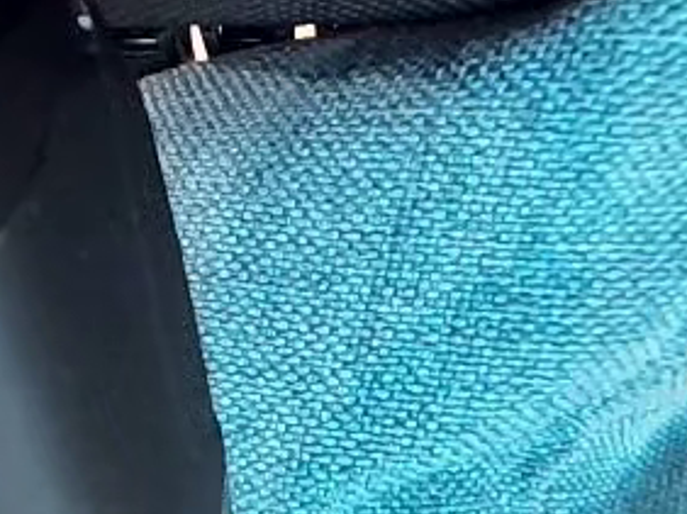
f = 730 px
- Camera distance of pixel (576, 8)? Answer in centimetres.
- Pixel (576, 8) sits 7.4 centimetres from the camera.
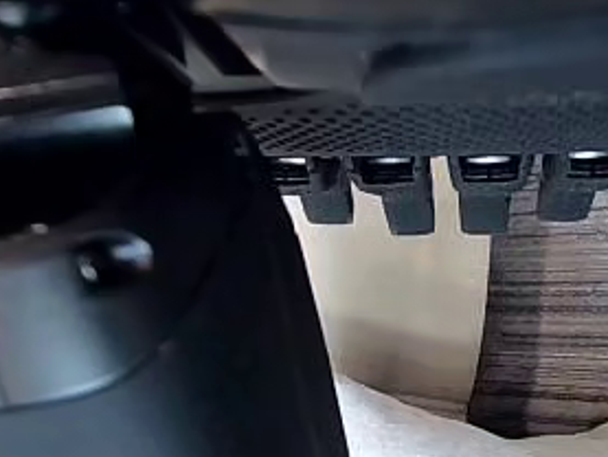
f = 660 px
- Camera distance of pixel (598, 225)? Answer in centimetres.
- Pixel (598, 225) sits 62.2 centimetres from the camera.
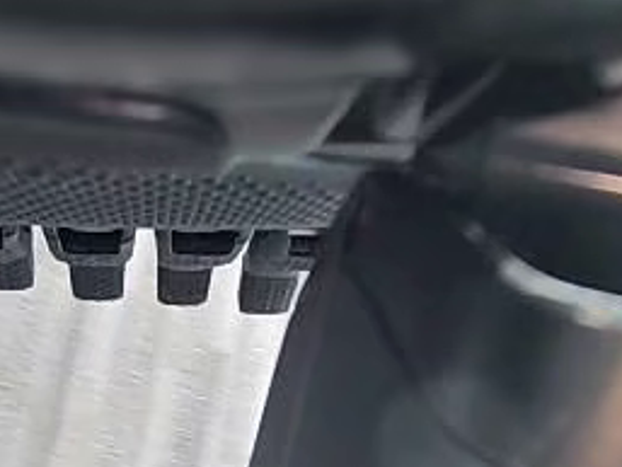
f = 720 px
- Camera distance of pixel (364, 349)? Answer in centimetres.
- Pixel (364, 349) sits 5.8 centimetres from the camera.
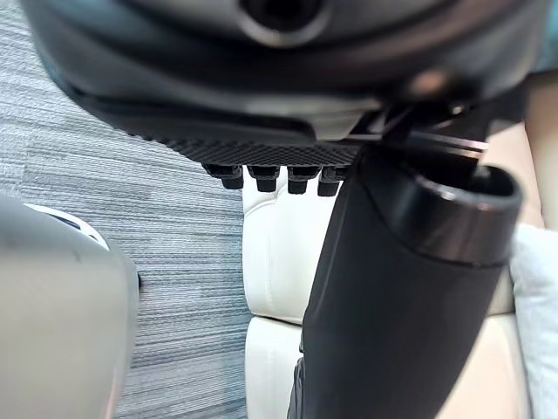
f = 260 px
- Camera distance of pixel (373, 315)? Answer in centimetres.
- Pixel (373, 315) sits 5.5 centimetres from the camera.
